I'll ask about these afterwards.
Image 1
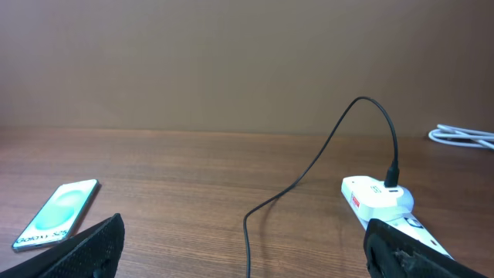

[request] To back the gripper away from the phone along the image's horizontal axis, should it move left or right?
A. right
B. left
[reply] A.
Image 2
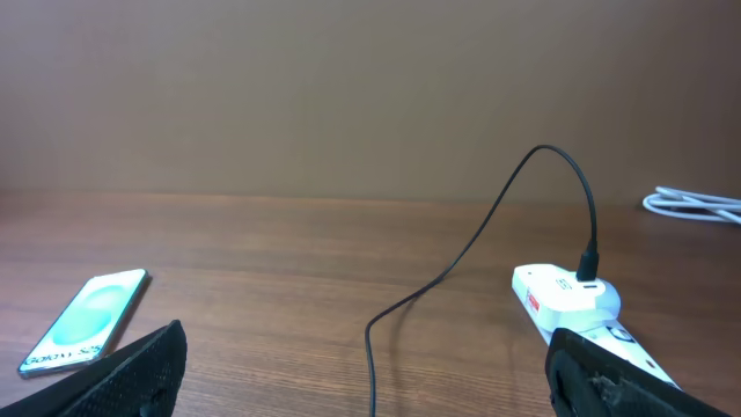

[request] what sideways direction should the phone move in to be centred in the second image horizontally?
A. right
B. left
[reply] A.
